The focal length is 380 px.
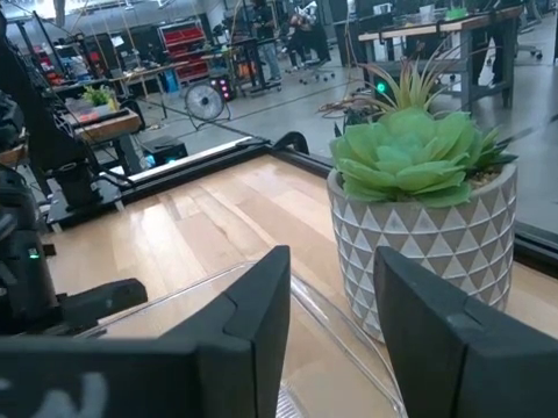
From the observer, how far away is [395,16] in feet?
9.222

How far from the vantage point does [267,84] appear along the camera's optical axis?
14.428 ft

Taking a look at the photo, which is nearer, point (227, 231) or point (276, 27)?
point (227, 231)

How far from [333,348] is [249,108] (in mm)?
3931

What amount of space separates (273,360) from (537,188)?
2.424 metres

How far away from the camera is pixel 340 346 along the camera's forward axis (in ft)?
0.968

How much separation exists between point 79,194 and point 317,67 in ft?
13.526

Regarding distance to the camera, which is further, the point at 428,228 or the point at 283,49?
the point at 283,49

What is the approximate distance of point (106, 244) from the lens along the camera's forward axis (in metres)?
0.580

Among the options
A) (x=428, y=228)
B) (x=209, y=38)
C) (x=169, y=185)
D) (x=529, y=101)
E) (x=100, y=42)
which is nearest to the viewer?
(x=428, y=228)

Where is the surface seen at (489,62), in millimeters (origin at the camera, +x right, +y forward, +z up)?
(1853, 3233, 1291)

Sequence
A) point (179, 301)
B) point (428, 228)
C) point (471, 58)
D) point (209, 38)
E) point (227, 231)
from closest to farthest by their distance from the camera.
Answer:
point (428, 228)
point (179, 301)
point (227, 231)
point (471, 58)
point (209, 38)

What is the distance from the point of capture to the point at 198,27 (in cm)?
409.7

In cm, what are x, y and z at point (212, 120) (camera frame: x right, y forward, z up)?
(-66.0, 380.3, 88.2)

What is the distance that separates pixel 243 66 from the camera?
4.340 metres

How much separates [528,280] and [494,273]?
0.104 m

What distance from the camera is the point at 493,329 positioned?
6.1cm

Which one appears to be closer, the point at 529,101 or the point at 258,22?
the point at 529,101

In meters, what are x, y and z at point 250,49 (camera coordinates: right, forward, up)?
(-0.319, 4.300, 1.804)

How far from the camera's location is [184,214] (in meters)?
0.624

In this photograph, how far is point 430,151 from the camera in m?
0.219

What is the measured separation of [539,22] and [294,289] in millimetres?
5043
